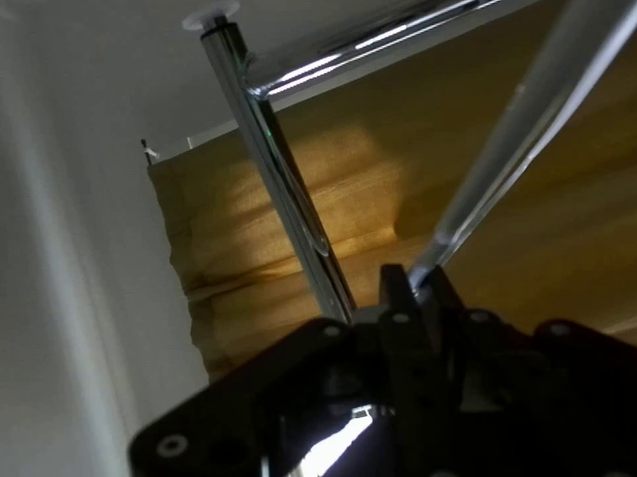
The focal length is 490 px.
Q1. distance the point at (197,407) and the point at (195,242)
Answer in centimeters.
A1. About 144.7 centimeters

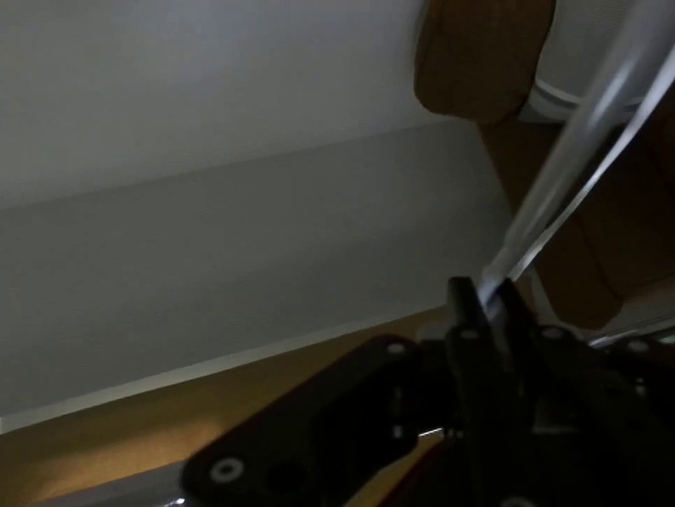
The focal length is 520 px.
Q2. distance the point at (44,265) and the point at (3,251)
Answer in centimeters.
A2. About 13.4 centimeters

